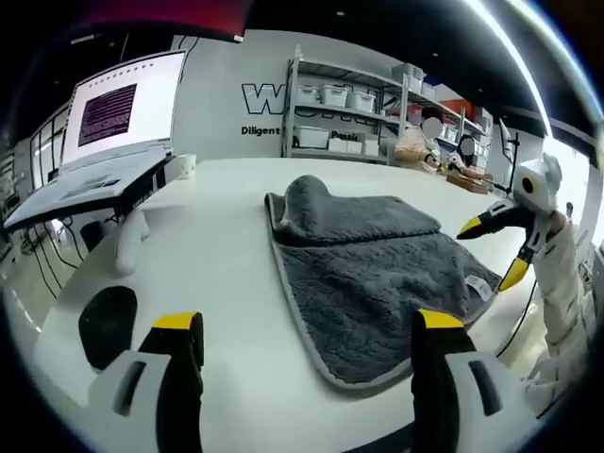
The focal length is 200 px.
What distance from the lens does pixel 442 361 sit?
0.051 metres

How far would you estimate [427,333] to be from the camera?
7.2 cm
